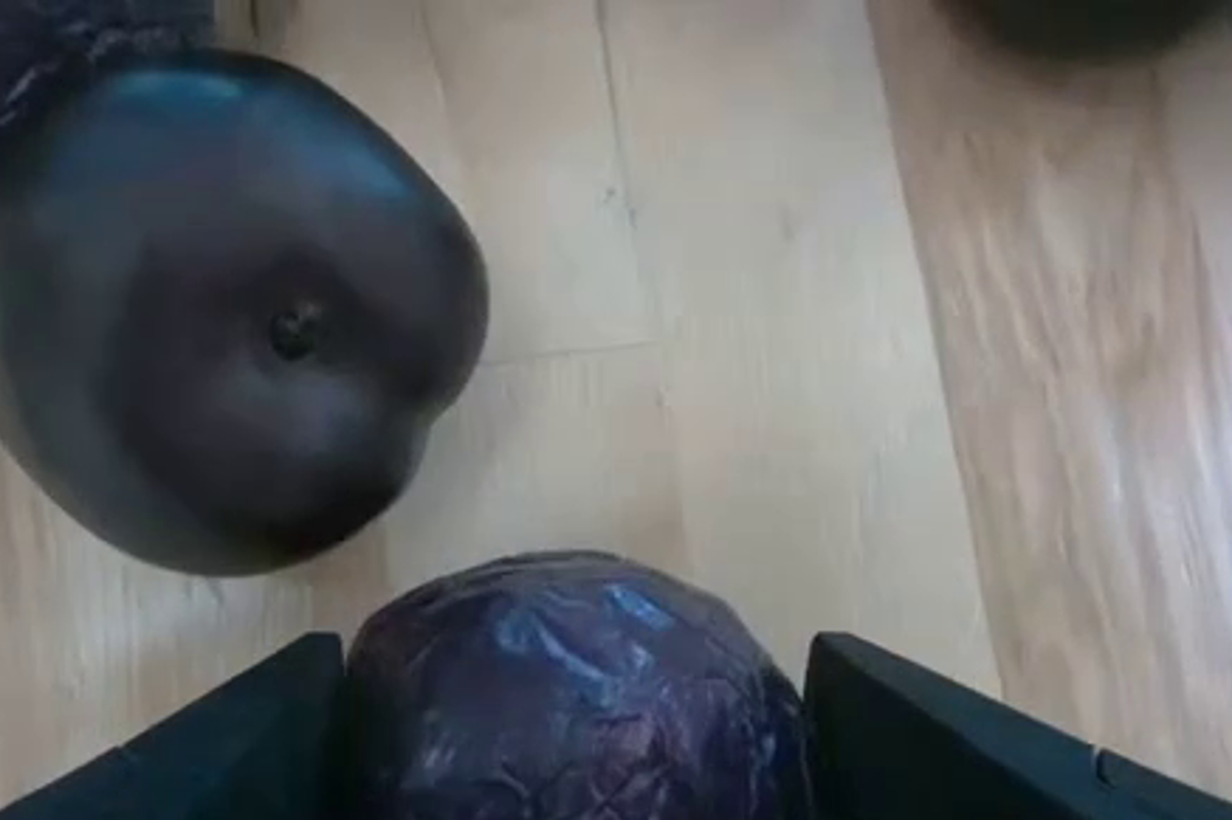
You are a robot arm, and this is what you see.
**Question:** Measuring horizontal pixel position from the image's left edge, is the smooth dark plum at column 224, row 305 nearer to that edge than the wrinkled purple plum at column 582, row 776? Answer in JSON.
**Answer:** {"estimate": "yes"}

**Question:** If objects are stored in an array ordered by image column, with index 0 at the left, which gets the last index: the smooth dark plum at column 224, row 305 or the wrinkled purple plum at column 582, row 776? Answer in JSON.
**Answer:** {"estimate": "the wrinkled purple plum"}

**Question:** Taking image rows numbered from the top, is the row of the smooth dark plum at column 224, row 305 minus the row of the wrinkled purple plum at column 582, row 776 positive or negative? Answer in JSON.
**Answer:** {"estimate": "negative"}

